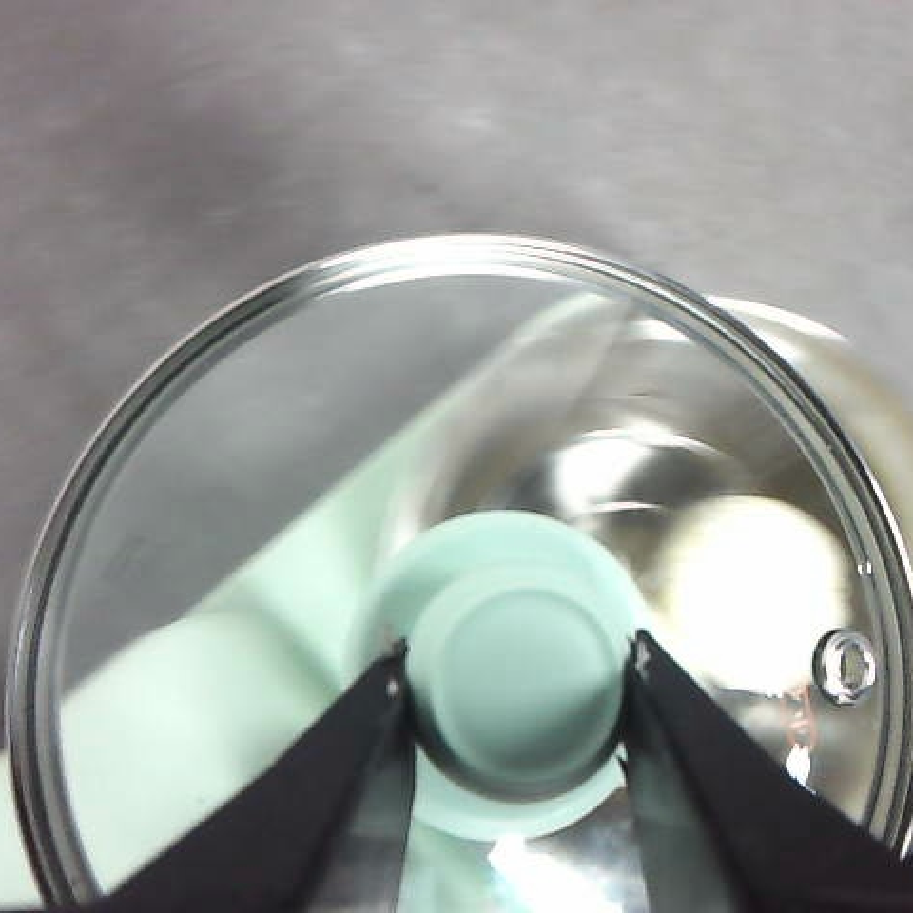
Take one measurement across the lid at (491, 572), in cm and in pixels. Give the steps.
True span ≈ 15.1 cm
Edge pixels: (31, 572), (906, 572)
Span in pixels = 906 - 31 = 875 px
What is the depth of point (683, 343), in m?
0.173
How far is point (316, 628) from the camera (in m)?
0.279
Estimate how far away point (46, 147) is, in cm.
35.9
